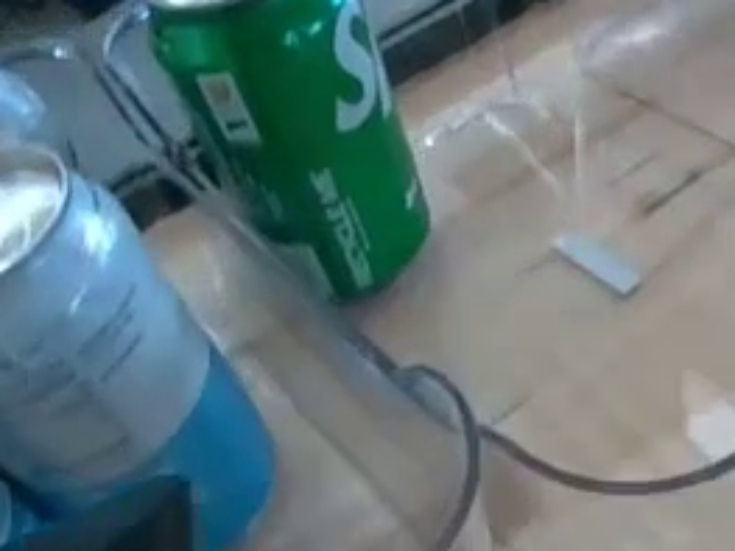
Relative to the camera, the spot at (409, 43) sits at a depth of 17.1 inches.
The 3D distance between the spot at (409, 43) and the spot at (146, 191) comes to 5.4 inches.
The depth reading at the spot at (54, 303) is 8.4 inches.
